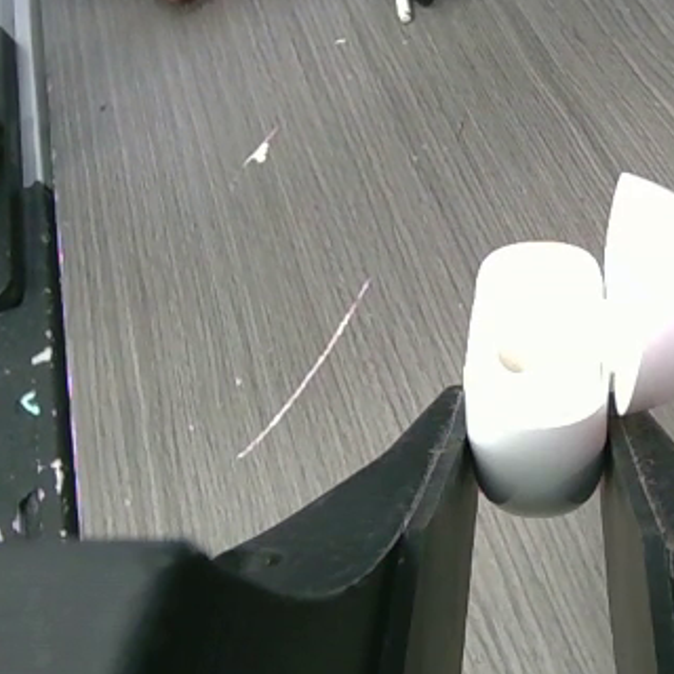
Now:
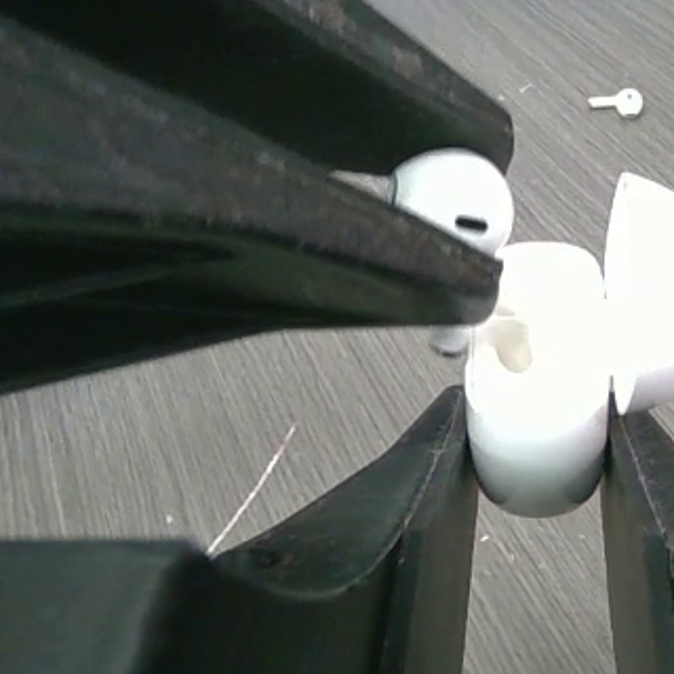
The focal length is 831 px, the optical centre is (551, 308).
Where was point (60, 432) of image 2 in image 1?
[137, 280]
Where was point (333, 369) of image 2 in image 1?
[412, 215]
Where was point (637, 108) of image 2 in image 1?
out of view
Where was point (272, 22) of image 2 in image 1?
moved
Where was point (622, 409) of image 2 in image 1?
moved
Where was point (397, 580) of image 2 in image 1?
on the gripper
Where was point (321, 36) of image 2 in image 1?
moved
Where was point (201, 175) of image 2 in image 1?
moved
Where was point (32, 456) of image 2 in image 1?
[111, 304]
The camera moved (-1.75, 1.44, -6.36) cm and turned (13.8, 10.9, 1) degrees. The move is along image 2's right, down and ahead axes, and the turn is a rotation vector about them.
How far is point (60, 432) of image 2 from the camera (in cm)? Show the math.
Same point in image 1: (137, 280)
Lens distortion: small
With the camera's turn undone = (137, 280) rotated by (-13.8, -10.9, -1) degrees = (-97, 503)
Shift in x = -97 - 60 = -157 px
Pixels from centre = -97 - 551 = -648 px
Depth = (focal length × move right - pixels from centre × move ahead) / shift = (831 × (-1.75) - (-648) × (-6.36)) / (-157) = (-1454.25 - 4121.28) / (-157) = -5575.53 / (-157) = 35.5 cm
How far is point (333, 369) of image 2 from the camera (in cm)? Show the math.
Same point in image 1: (412, 215)
Lens distortion: small
With the camera's turn undone = (412, 215) rotated by (-13.8, -10.9, -1) degrees = (241, 421)
Shift in x = 241 - 333 = -92 px
Pixels from centre = 241 - 551 = -310 px
Depth = (focal length × move right - pixels from centre × move ahead) / shift = (831 × (-1.75) - (-310) × (-6.36)) / (-92) = (-1454.25 - 1971.6) / (-92) = -3425.85 / (-92) = 37.2 cm
